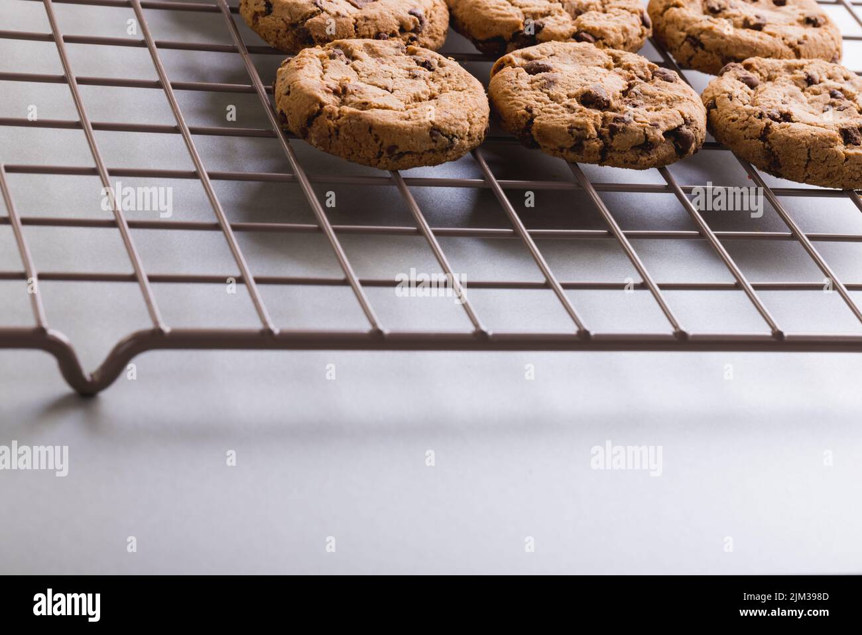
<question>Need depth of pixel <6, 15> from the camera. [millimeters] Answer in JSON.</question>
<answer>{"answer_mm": 454}</answer>
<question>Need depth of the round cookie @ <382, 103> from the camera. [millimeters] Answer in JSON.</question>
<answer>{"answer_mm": 401}</answer>
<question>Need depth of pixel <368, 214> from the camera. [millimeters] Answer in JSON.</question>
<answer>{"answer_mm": 405}</answer>
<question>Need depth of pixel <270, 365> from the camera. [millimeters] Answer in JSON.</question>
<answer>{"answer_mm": 362}</answer>
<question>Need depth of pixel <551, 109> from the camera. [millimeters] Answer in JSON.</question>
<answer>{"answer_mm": 414}</answer>
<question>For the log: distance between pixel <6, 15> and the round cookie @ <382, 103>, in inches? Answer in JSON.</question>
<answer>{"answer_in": 5.1}</answer>
